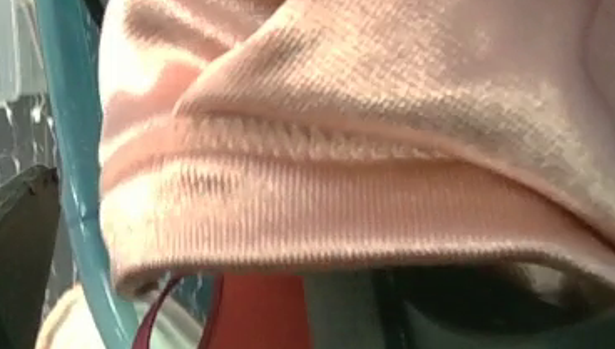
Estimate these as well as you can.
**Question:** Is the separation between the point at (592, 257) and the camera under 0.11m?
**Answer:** Yes.

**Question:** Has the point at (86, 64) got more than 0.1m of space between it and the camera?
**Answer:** Yes.

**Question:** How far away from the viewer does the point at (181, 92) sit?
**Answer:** Approx. 0.089m.

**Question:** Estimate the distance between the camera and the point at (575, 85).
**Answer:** Approx. 0.085m.

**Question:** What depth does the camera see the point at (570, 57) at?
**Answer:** Approx. 0.087m.

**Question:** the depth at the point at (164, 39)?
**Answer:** Approx. 0.092m.

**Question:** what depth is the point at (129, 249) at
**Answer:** Approx. 0.088m.

